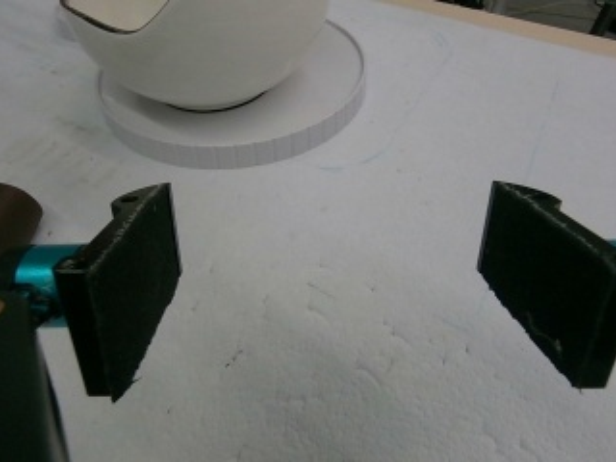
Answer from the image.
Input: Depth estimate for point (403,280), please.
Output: 17.6 cm
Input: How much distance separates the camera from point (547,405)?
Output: 14.4 cm
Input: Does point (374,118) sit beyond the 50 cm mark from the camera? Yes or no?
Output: no
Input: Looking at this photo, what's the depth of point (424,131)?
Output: 23.9 cm
